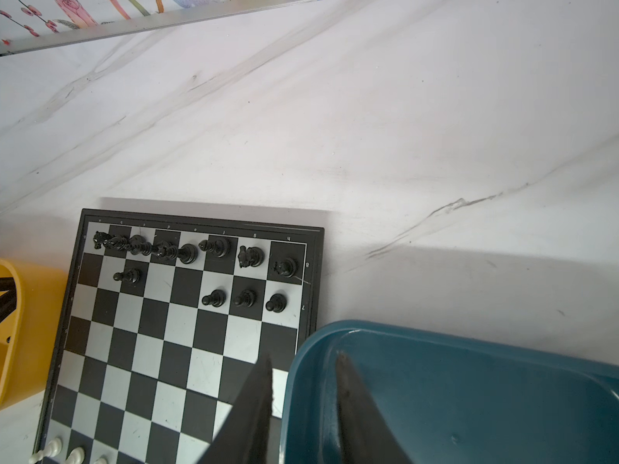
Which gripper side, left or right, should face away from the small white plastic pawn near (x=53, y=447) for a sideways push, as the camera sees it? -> right
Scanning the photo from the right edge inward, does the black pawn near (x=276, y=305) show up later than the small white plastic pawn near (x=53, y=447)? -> no
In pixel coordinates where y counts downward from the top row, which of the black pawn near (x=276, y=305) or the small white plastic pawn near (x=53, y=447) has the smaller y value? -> the black pawn
